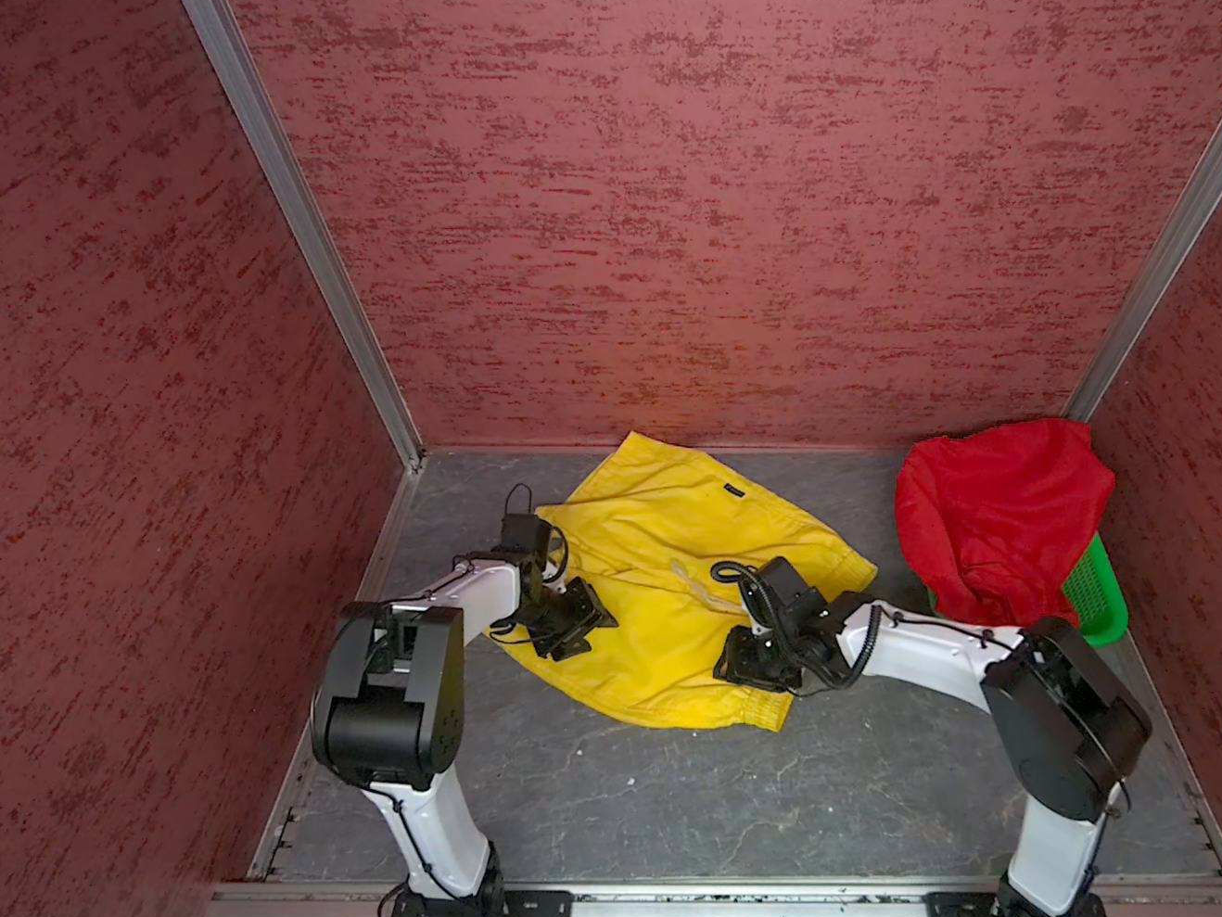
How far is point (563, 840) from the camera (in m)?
0.817
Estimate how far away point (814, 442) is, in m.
1.267
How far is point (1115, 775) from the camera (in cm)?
49.1
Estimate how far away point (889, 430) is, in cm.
123.0
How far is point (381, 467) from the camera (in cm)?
118.3
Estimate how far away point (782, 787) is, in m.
0.858
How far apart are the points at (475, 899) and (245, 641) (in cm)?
44.0
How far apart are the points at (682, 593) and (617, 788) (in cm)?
29.0
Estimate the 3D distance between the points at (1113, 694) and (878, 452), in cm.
80.9
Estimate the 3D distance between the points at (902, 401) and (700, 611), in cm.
53.3
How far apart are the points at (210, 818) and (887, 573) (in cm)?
94.4
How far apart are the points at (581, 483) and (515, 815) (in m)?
0.555
